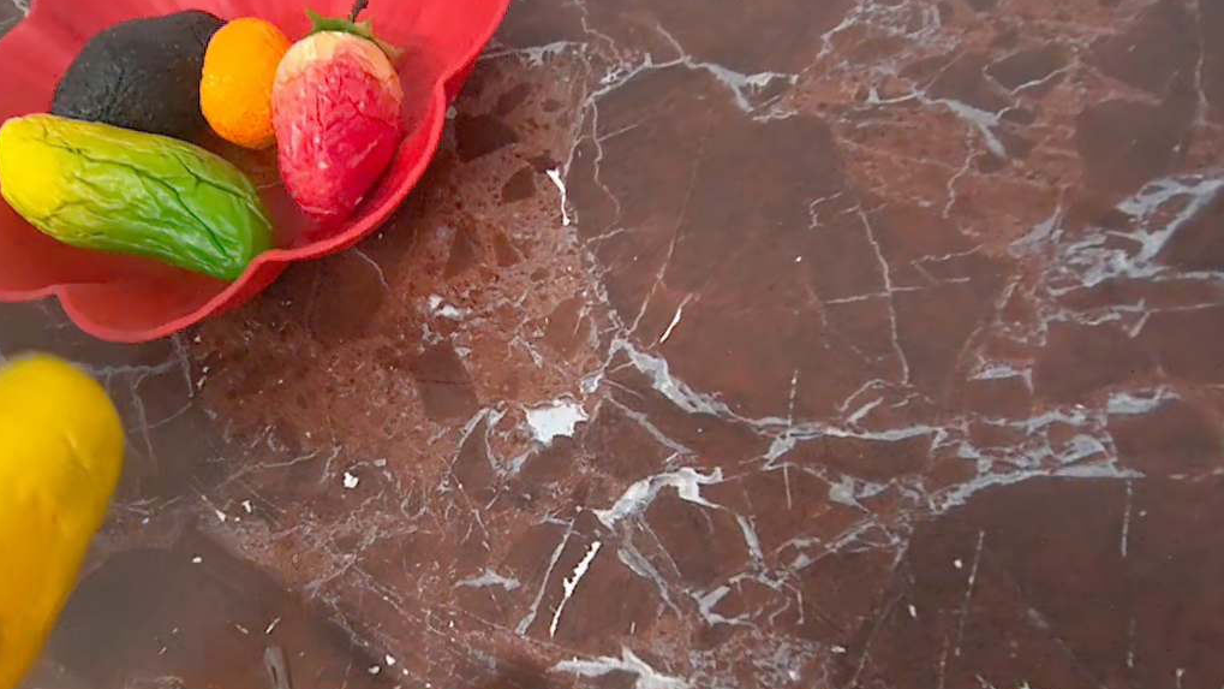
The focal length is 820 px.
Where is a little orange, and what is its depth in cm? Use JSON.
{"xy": [251, 45], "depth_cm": 33.9}
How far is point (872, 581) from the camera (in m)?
0.241
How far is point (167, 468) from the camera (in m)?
0.325
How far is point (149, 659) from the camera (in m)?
0.295
